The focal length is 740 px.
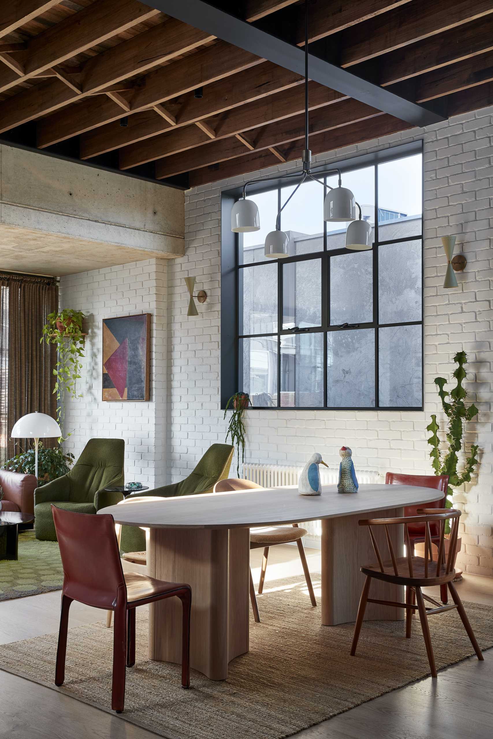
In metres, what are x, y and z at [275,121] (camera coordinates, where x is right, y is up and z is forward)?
(0.24, 2.02, 6.05)

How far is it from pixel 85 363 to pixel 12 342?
2.72ft

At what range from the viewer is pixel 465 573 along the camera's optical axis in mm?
5281

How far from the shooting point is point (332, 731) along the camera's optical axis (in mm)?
2746

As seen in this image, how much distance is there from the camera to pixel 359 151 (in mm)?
6121

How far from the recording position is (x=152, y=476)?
290 inches

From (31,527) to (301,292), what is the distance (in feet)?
11.4

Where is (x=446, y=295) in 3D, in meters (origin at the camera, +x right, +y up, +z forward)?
(1.48, 0.54, 5.48)

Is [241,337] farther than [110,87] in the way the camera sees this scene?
Yes

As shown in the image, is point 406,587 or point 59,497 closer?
point 406,587

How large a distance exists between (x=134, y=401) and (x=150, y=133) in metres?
2.83

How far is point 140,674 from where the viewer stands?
10.9 ft

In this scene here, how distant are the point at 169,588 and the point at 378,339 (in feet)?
11.3

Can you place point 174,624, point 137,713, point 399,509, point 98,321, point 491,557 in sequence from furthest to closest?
point 98,321 > point 491,557 > point 399,509 > point 174,624 > point 137,713

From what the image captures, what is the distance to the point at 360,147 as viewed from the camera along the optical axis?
6.12 meters

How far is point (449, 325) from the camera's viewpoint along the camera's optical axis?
545cm

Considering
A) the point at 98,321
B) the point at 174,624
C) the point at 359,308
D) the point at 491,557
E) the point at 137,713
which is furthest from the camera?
the point at 98,321

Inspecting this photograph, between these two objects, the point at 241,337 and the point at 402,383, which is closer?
the point at 402,383

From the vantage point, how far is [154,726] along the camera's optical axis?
9.12 feet

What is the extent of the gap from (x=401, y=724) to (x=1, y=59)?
14.1ft

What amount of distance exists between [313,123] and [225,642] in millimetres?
4165

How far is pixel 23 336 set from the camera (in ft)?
27.3

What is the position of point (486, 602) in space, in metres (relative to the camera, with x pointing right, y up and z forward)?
(1.46, -1.42, 4.51)
